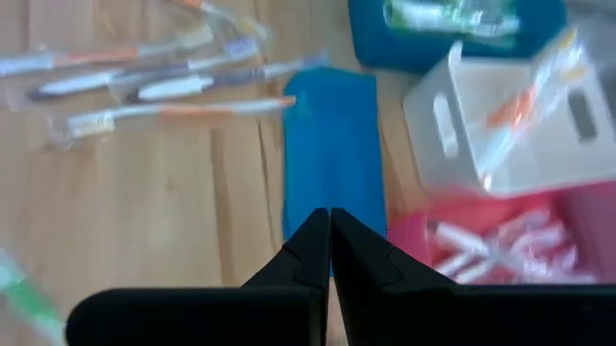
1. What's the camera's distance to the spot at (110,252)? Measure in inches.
~9.1 inches.
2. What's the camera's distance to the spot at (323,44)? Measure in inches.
~12.9 inches.
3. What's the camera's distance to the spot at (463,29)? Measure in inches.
~14.7 inches.
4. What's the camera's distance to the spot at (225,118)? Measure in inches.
~11.0 inches.
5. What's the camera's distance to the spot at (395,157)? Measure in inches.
~12.8 inches.
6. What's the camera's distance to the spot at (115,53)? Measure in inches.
~10.3 inches.
